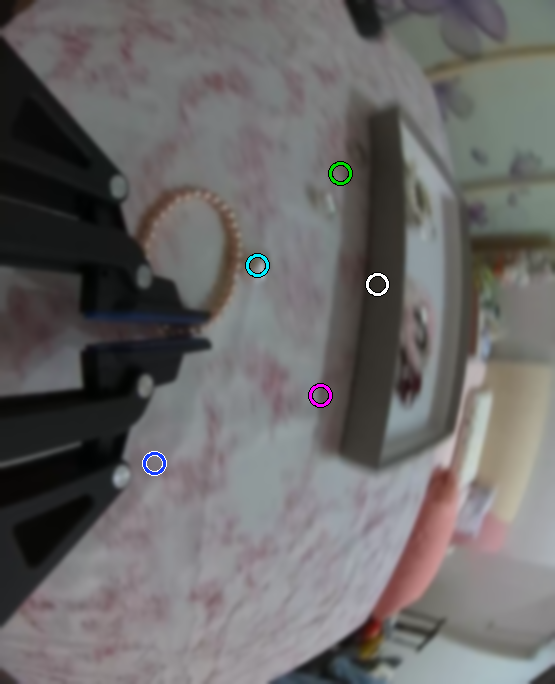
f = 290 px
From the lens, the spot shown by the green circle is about 0.187 m away.
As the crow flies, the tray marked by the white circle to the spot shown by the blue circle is 0.180 m.
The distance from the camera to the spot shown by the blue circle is 0.118 m.
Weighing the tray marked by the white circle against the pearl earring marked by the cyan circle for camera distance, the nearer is the pearl earring.
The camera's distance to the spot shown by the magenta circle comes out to 0.185 m.
